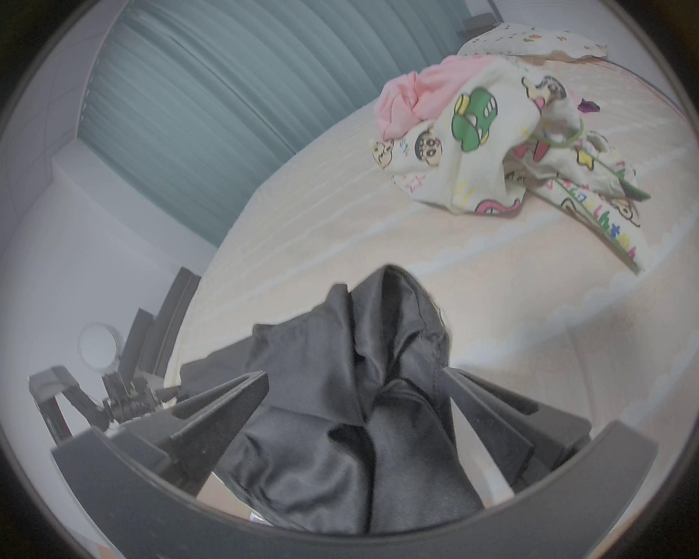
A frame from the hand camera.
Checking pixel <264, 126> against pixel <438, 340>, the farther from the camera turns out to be pixel <264, 126>.
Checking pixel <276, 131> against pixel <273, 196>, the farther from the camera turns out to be pixel <276, 131>.
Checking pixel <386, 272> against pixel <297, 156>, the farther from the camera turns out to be pixel <297, 156>.
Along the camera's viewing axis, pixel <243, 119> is 106 cm out.
